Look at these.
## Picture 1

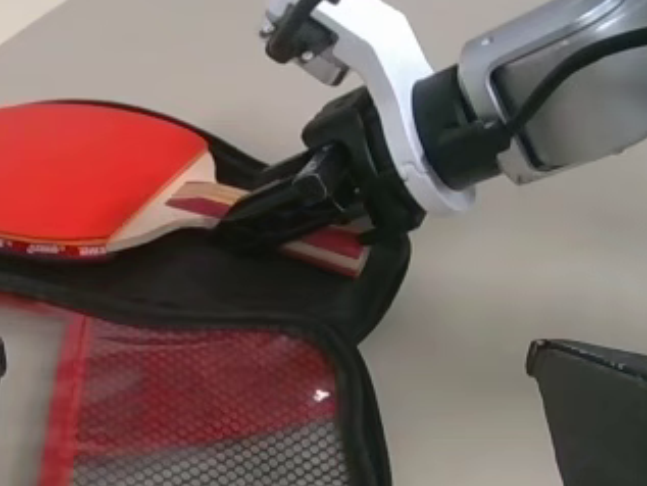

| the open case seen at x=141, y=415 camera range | 0.291 m. |
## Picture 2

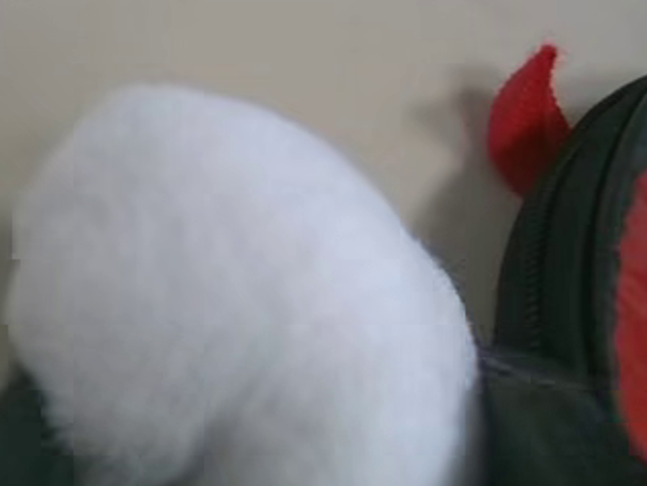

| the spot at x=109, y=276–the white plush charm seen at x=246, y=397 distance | 0.017 m. |
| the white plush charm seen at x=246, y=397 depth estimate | 0.073 m. |
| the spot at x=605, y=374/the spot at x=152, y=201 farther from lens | The spot at x=605, y=374. |
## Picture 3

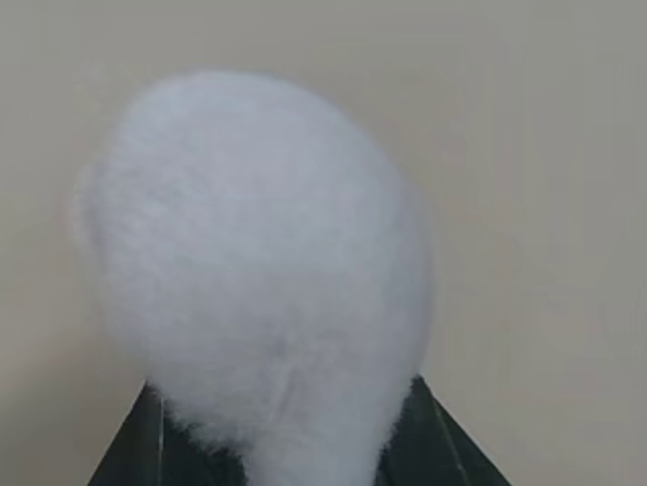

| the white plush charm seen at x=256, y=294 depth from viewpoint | 0.064 m. |
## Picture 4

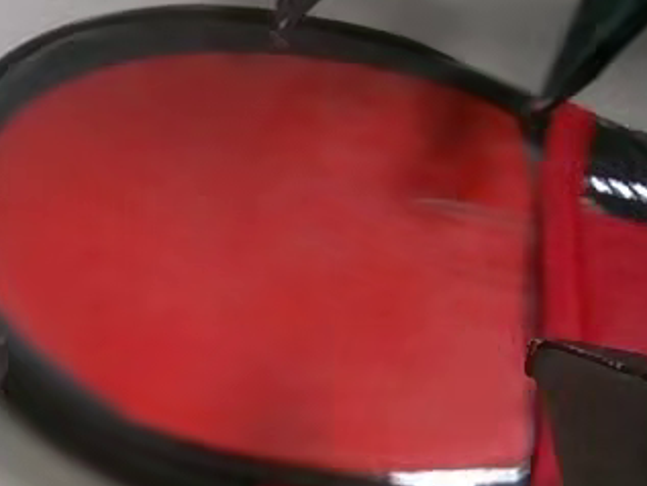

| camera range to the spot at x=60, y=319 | 0.167 m. |
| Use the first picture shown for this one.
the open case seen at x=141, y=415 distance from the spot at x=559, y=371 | 0.218 m. |
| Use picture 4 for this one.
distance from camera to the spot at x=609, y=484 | 0.088 m. |
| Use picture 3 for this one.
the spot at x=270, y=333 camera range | 0.064 m. |
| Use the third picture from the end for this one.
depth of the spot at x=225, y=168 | 0.078 m. |
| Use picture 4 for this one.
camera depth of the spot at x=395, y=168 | 0.227 m. |
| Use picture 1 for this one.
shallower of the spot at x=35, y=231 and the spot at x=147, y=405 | The spot at x=147, y=405. |
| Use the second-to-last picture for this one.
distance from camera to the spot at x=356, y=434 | 0.065 m. |
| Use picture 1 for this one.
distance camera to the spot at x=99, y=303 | 0.333 m. |
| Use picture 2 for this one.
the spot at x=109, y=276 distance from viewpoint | 0.073 m. |
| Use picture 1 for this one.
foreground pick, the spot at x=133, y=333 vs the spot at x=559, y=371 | The spot at x=559, y=371. |
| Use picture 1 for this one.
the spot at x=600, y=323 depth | 0.356 m. |
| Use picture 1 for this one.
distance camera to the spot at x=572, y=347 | 0.101 m. |
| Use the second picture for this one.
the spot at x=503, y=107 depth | 0.176 m. |
